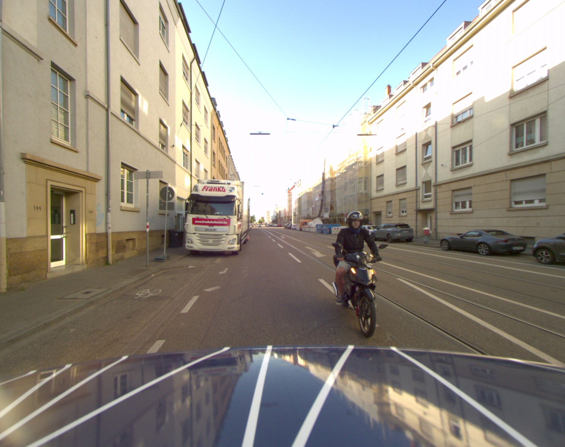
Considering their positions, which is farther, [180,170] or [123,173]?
[180,170]

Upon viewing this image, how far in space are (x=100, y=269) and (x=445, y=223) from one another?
22164 millimetres

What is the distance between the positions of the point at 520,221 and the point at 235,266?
15945mm

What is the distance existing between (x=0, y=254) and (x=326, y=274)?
7811 mm

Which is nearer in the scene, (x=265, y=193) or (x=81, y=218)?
(x=81, y=218)

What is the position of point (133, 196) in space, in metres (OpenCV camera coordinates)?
(-6.64, -1.20, 10.32)

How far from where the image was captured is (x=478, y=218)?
54.9 ft

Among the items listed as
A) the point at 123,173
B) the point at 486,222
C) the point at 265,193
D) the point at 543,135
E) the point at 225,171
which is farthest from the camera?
the point at 225,171

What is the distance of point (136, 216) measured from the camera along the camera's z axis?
1031cm

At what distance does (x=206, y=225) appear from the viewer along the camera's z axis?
417 inches

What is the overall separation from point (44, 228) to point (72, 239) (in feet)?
4.11

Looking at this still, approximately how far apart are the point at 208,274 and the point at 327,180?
3897 centimetres

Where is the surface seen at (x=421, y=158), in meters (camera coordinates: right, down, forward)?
(12.36, -5.81, 22.30)

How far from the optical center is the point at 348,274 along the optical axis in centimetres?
412

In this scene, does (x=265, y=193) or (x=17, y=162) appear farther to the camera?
(x=265, y=193)

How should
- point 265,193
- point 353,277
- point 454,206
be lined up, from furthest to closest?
point 265,193, point 454,206, point 353,277

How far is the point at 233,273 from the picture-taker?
811 centimetres

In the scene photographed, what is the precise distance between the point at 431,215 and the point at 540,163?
8.86 meters

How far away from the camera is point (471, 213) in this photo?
17230 millimetres

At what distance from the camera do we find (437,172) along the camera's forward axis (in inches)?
797

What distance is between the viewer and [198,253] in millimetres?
10756

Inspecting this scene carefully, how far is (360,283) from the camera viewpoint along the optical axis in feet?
11.6

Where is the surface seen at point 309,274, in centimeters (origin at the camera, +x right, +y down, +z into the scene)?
(84, 164, 785)
